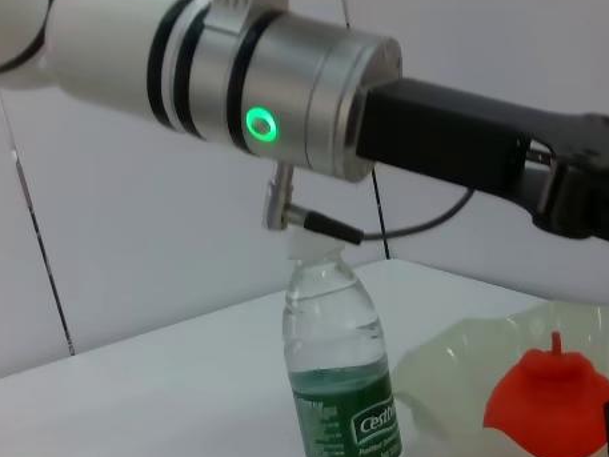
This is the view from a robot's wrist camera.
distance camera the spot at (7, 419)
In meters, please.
~0.743 m

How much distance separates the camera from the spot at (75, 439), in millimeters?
~670 mm

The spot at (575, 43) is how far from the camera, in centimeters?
~68.2 cm

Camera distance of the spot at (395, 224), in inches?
~40.1 in

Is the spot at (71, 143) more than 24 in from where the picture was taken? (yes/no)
yes

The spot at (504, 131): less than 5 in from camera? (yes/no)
no

